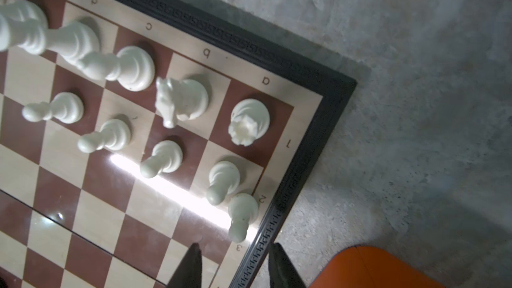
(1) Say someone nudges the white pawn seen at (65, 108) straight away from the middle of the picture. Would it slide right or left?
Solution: left
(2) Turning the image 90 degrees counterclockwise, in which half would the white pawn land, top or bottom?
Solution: bottom
